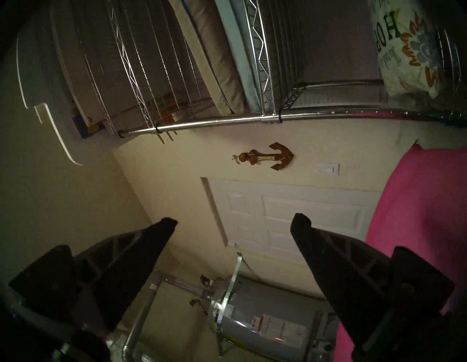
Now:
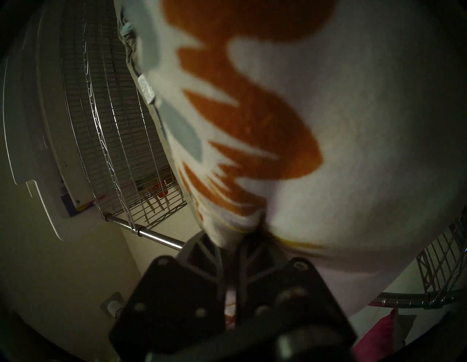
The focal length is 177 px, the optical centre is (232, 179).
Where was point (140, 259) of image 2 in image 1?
[152, 211]
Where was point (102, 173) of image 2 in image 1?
[112, 92]
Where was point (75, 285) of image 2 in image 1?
[90, 244]
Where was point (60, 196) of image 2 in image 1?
[71, 117]
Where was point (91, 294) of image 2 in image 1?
hidden
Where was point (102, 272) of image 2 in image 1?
[116, 228]
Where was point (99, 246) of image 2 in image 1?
[110, 201]
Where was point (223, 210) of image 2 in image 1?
out of view
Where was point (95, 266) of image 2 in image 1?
[108, 222]
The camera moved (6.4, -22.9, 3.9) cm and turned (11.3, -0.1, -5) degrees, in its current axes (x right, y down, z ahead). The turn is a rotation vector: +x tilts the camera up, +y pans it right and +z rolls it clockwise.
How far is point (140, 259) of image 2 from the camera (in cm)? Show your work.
In image 1: (152, 211)
Lens distortion: too large to triangulate
Depth: about 192.0 cm
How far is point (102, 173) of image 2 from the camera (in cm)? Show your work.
In image 1: (112, 92)
Lens distortion: too large to triangulate
Depth: about 64.2 cm
